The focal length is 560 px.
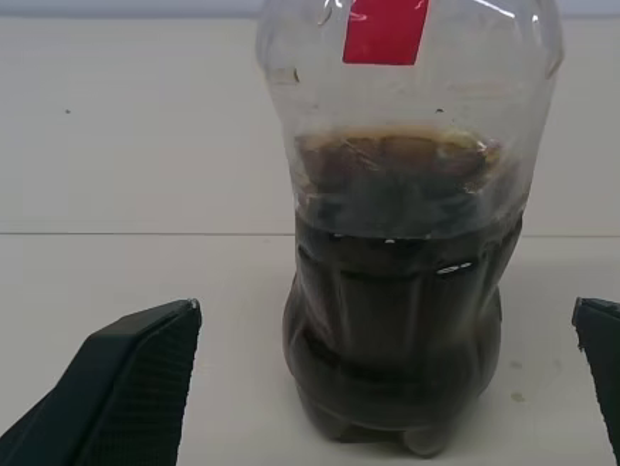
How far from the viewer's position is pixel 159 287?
0.21 m

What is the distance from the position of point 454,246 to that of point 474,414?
66 mm

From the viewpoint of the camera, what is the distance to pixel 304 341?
15.3cm

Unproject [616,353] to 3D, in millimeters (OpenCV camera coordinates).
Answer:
(49, 19, 85)

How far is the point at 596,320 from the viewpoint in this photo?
92mm

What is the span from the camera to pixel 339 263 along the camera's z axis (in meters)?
0.13

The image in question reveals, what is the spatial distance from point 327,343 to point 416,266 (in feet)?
0.12

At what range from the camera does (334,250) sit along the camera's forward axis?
0.420 ft

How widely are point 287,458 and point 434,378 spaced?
4.7cm

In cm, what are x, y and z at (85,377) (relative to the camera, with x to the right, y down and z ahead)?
(-2.8, 1.8, 6.9)

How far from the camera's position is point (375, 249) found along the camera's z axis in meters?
0.12

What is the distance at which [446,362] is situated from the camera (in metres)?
0.14

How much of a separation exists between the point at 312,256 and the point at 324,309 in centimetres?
1.6

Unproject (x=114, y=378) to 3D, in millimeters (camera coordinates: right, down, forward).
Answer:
(-24, 18, 69)

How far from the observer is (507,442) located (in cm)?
15.3

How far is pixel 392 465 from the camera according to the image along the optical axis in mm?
152
